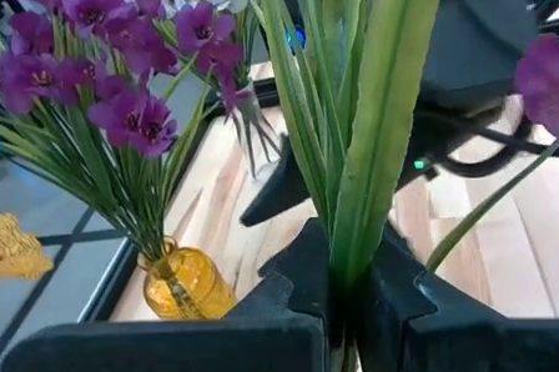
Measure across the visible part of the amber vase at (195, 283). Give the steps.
Real size ≈ 6.8 cm
Edges: (144, 283), (227, 283)
Apparent size = 227 − 144 = 83 px
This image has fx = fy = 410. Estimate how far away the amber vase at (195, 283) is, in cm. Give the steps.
Distance from the camera = focal length × real size ÷ apparent size = 410 × 6.8 ÷ 83 = 33.6 cm
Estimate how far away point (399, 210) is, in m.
0.458
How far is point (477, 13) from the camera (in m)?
0.199
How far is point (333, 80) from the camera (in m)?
0.097
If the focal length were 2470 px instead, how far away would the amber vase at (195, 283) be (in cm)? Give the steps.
Distance from the camera = focal length × real size ÷ apparent size = 2470 × 6.8 ÷ 83 = 202.4 cm
